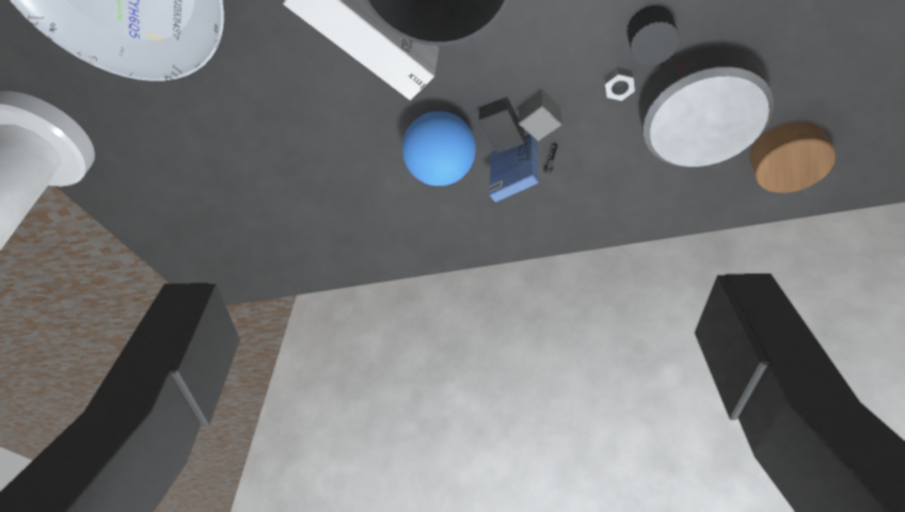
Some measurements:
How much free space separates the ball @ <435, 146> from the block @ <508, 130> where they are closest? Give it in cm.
0.9

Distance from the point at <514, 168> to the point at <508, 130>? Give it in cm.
2.9

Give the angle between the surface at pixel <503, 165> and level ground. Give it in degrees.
90

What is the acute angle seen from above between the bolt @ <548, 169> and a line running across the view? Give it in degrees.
85

